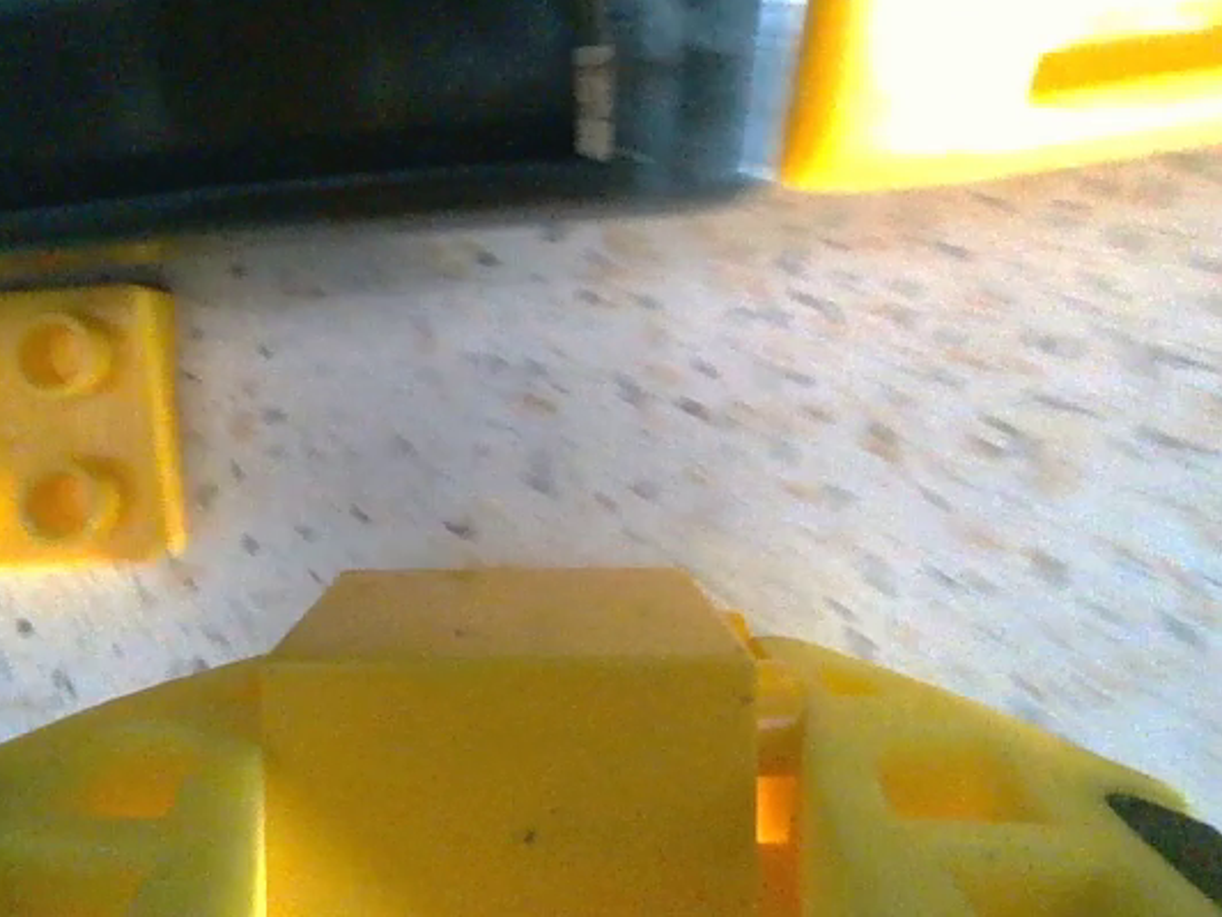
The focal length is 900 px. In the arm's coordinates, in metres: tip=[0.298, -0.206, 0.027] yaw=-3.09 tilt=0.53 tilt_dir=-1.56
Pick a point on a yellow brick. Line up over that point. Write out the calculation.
Yellow brick: pixel (501, 676)
Where the gripper would land: (535, 692)
Error right in the image ≈ -0.003 m
Error up in the image ≈ 0.009 m
Image right, in the arm's axes = (cos(yaw), sin(yaw)) = (cos(-3.09), sin(-3.09)) = (-0.999, -0.052)
Image up, in the arm's axes = (-sin(yaw), cos(yaw)) = (0.052, -0.999)
Move = error right · image right + error up · image up = -0.003 · (-0.999, -0.052) + 0.009 · (0.052, -0.999) = (0.003, -0.009) m
Goal = tip + move = (0.298, -0.206) + (0.003, -0.009) = (0.301, -0.215) m
Distance to move = √(0.003² + (-0.009)²) = 0.009 m
Already lined up (within 0.02 m)? 0.009 < 0.02, so yes
